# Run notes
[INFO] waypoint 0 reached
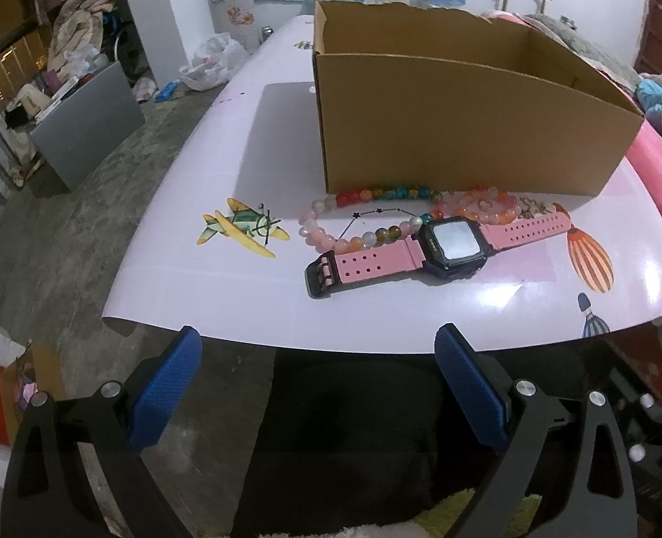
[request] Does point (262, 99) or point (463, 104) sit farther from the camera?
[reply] Point (262, 99).
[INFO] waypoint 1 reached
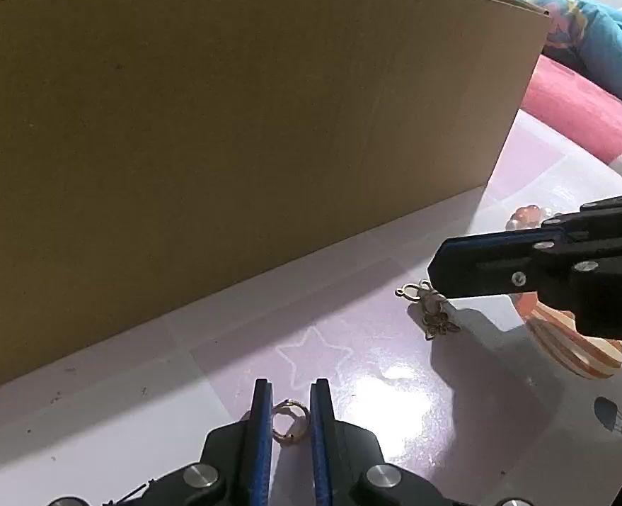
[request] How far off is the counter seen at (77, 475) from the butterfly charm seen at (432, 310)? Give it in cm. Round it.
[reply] Around 14 cm.
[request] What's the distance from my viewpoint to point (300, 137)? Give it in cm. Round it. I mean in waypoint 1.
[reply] Around 13 cm.
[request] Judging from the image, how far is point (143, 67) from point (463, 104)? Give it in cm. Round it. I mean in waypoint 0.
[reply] Around 211 cm.
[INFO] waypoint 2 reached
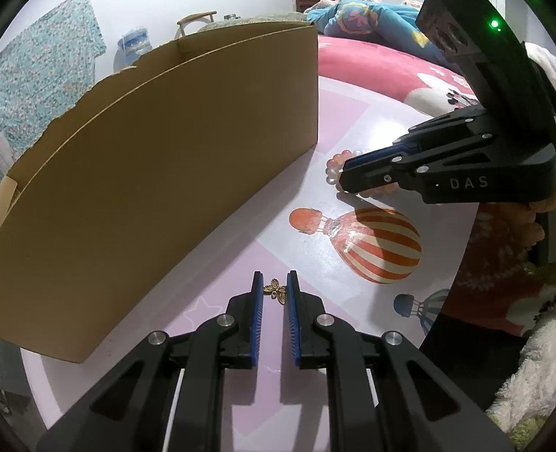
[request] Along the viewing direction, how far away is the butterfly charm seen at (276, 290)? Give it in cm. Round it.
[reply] Around 13 cm.
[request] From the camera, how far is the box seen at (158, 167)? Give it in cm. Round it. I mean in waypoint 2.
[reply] Around 9 cm.
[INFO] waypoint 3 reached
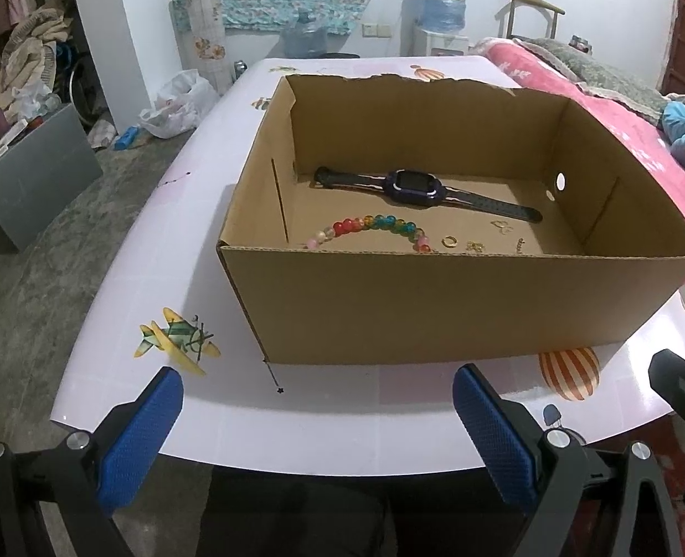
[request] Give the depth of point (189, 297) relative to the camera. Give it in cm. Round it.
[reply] Around 25 cm.
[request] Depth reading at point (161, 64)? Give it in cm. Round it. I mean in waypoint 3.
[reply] Around 139 cm.
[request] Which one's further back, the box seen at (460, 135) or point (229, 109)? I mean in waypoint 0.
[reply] Point (229, 109).
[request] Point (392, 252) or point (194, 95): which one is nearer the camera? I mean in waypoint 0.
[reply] Point (392, 252).
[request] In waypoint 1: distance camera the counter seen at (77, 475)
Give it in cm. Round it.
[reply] Around 10 cm.
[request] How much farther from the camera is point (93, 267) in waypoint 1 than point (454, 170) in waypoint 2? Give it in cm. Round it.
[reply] 4 cm.
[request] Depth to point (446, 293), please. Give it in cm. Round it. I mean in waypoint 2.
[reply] Around 11 cm.
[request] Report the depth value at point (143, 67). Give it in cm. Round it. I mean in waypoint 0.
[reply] Around 130 cm.
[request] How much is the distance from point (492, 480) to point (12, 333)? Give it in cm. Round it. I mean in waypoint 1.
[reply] Around 15 cm.
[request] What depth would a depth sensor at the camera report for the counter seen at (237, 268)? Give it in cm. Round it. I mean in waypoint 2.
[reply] Around 14 cm.
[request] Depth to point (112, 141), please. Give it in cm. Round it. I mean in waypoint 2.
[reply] Around 7 cm.
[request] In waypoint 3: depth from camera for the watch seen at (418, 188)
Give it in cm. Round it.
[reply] Around 30 cm.
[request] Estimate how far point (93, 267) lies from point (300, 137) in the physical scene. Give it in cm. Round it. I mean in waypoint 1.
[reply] Around 7 cm.
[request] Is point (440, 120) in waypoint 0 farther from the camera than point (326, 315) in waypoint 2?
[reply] Yes.
